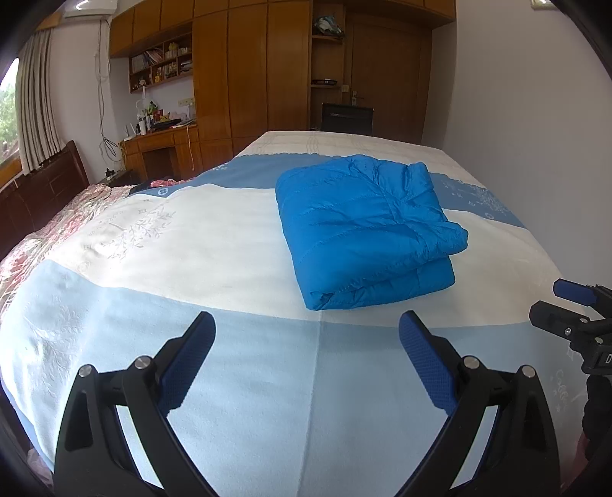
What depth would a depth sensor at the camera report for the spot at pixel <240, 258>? 0.34m or so.
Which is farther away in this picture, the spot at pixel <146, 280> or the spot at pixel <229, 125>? The spot at pixel <229, 125> is the more distant one.
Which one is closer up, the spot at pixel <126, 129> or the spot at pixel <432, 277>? The spot at pixel <432, 277> is in front.
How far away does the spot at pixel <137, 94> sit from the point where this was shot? Roughly 1.79m from the viewpoint.
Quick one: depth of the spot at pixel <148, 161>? 2.03m, roughly.
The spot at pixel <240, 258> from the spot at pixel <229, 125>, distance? Estimated: 2.02m.
